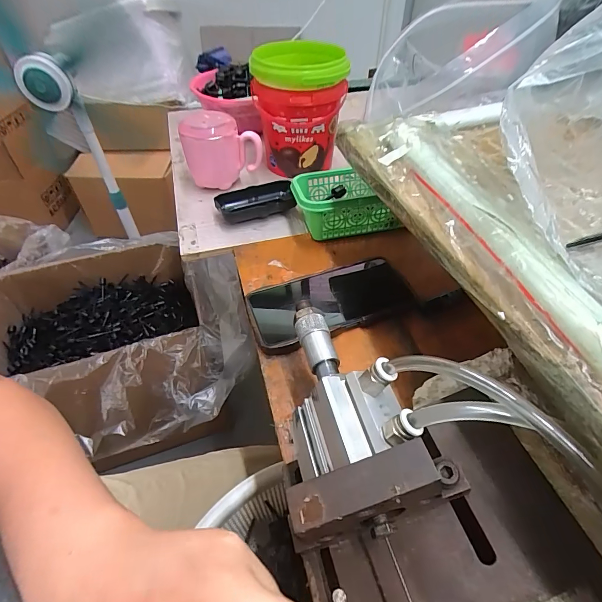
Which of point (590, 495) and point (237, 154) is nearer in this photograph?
point (590, 495)

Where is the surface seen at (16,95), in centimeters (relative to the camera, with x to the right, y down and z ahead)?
(-104.8, -75.7, 131.1)

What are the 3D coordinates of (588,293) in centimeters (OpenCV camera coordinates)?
(14.0, -0.4, 17.4)

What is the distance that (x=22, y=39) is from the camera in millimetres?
739

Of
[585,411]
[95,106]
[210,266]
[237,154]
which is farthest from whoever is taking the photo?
[95,106]

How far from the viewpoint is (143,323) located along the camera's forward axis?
2.696 feet

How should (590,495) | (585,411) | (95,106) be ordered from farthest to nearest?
(95,106), (590,495), (585,411)

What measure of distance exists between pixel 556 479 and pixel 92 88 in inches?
49.29

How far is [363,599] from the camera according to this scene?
19.3 centimetres

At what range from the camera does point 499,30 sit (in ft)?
1.231

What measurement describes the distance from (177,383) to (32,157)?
4.403ft

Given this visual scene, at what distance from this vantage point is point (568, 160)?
29.7 centimetres

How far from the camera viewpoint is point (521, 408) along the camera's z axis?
165 mm

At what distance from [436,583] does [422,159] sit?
27.7 cm

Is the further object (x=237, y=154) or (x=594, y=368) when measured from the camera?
(x=237, y=154)

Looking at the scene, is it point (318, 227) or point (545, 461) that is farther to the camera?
point (318, 227)

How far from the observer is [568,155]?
0.991ft

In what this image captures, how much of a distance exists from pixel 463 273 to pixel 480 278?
0.036 feet

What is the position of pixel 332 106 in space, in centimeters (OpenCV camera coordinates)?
(4.3, -26.5, 48.7)

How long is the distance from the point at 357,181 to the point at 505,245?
1.006ft

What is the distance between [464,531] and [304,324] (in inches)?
6.15

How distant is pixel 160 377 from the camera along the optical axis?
26.91 inches

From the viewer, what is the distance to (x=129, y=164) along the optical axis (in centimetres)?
139.7
